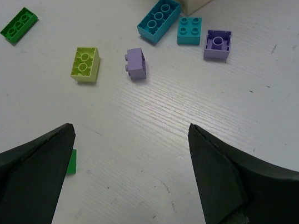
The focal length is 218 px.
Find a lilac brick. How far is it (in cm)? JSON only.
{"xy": [136, 63], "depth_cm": 28.6}
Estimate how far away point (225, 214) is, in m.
0.09
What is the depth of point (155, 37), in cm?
31.0
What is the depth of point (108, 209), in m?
0.27
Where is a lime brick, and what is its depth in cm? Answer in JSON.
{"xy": [85, 64], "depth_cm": 31.3}
